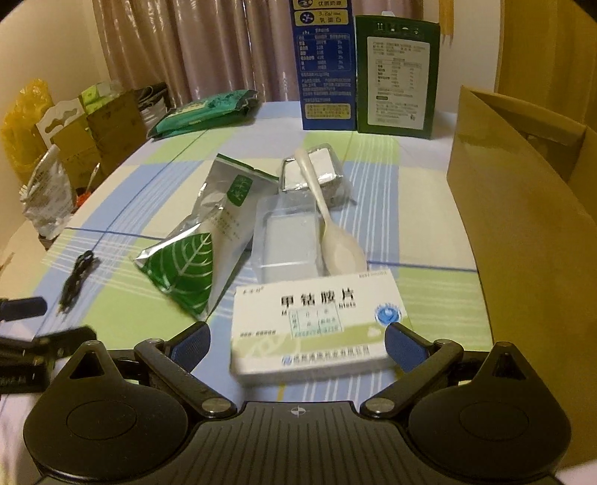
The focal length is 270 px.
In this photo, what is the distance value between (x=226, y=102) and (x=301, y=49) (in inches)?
7.65

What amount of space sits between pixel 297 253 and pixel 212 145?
308 mm

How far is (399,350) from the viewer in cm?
11.4

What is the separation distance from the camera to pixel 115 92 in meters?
0.963

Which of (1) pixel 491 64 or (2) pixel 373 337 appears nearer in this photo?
(2) pixel 373 337

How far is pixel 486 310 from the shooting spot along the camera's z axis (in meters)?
0.192

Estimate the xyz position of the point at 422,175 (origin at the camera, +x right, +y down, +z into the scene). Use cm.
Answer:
(16.2, -10.7, 32.4)

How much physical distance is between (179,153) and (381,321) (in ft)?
1.439

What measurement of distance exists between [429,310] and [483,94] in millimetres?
241

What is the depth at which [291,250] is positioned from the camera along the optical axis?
0.257 meters

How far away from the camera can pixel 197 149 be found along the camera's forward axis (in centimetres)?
44.0

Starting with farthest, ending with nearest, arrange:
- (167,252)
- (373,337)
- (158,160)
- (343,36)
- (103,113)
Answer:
(103,113) → (158,160) → (343,36) → (167,252) → (373,337)

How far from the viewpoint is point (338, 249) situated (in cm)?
24.1

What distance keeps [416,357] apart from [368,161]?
31.3cm

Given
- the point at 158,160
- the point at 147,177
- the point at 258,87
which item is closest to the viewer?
the point at 147,177

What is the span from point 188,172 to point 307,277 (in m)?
0.271

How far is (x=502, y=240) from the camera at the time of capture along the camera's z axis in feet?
0.554

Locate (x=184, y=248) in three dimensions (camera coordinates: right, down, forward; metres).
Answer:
(-0.093, -0.008, 0.218)

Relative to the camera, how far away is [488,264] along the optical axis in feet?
0.634

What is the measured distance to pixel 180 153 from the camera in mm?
440

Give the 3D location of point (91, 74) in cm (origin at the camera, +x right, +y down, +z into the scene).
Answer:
(-135.8, -121.3, 115.7)

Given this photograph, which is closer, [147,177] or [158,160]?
[147,177]

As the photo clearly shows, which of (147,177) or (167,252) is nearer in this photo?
(167,252)
